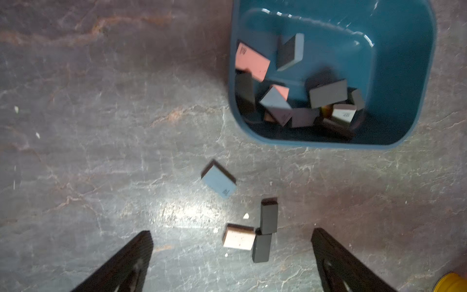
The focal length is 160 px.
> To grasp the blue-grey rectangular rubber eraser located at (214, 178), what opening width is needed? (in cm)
I'd estimate 2.5 cm.
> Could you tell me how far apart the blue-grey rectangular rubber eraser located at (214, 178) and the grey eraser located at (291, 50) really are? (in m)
It comes to 0.170 m.
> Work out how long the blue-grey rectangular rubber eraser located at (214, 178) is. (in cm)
Approximately 4.5 cm.
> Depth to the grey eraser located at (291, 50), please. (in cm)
It's 18.4 cm away.
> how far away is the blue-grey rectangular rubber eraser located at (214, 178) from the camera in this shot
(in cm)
Looks like 21.7 cm.
